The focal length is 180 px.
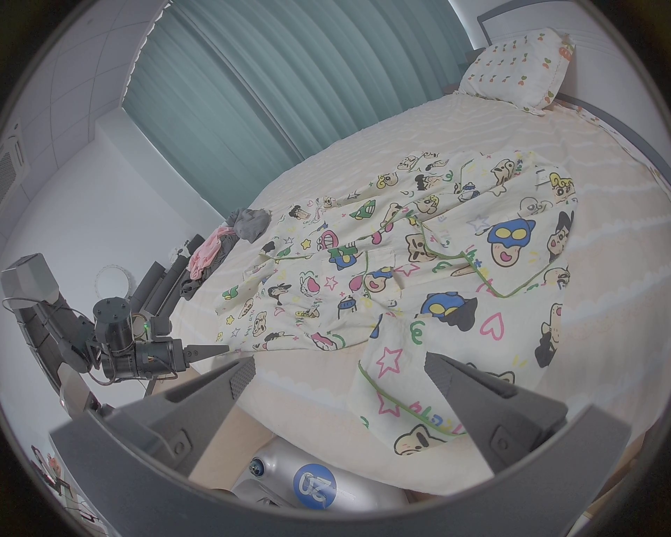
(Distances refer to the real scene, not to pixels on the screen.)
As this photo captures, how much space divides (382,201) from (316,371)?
0.263m

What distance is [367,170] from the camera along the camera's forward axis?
44.9 centimetres

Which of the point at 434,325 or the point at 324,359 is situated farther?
the point at 324,359

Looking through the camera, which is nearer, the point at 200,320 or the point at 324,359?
the point at 324,359

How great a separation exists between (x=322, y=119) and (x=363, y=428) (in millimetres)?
1753

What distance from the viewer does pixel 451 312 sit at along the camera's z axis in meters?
0.141

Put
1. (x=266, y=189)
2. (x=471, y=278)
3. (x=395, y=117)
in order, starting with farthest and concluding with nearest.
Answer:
1. (x=266, y=189)
2. (x=395, y=117)
3. (x=471, y=278)

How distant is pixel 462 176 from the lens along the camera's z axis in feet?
0.728

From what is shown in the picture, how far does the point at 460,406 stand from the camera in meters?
0.056

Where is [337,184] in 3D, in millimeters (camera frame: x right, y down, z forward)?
(6, -244, 497)

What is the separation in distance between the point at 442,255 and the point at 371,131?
38.27 inches

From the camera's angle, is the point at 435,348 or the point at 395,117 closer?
the point at 435,348

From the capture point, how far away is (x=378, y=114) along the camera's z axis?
111.3 centimetres

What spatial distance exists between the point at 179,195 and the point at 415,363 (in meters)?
2.942

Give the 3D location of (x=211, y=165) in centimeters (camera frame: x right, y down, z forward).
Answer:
(-147.9, -123.0, 171.3)

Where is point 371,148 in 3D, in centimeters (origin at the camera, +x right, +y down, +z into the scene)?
(13.6, -45.4, 60.1)

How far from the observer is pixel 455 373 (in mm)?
64

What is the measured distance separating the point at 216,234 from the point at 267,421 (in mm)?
829

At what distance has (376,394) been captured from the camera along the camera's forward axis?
12.6 centimetres

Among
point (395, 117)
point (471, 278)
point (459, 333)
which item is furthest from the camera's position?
point (395, 117)

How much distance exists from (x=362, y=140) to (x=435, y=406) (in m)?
1.006

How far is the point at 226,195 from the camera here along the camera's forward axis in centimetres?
206.0

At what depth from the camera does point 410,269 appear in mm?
194
